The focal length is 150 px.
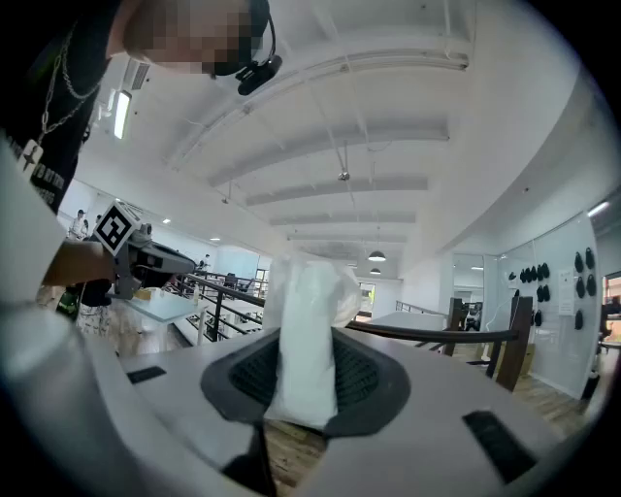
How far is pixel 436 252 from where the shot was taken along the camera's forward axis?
2536 mm

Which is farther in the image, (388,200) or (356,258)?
(356,258)

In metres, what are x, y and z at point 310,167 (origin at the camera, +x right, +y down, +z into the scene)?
(-0.023, -1.808, 2.956)

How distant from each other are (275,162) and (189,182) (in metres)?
2.848

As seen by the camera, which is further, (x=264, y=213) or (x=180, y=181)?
(x=264, y=213)

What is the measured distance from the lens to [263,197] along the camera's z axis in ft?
14.242

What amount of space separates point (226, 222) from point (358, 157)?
4.263 metres

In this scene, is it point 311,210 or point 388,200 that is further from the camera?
point 311,210

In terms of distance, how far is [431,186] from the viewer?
2.528 metres

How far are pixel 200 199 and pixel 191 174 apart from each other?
2.588ft

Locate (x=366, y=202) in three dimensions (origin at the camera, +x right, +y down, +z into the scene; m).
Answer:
(1.549, -1.339, 3.861)

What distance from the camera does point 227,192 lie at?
3981 mm

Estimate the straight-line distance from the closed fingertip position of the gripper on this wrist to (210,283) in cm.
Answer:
207.6

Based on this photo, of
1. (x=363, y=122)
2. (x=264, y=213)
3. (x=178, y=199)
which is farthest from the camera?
(x=264, y=213)

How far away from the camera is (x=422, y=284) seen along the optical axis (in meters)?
3.433

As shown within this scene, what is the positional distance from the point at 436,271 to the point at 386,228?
2390 mm

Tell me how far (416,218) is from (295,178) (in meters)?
3.653

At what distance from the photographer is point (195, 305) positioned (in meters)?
1.327

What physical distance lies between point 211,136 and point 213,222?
9.180 ft

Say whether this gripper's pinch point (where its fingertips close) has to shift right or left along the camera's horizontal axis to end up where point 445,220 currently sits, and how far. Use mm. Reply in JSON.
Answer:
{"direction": "right", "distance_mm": 2401}

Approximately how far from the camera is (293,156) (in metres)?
2.464

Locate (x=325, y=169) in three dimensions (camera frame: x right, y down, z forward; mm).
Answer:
(316, -1762, 2954)

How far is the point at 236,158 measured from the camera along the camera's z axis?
2760mm

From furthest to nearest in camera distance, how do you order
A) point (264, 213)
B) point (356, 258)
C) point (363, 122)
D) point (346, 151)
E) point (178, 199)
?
1. point (356, 258)
2. point (264, 213)
3. point (178, 199)
4. point (346, 151)
5. point (363, 122)

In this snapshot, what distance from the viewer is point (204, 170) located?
10.031 feet

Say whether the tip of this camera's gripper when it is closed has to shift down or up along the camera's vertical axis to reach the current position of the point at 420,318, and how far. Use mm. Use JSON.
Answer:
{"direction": "down", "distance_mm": 998}

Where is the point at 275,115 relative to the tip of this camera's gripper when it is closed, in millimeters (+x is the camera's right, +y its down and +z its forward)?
(-552, -2157, 1664)
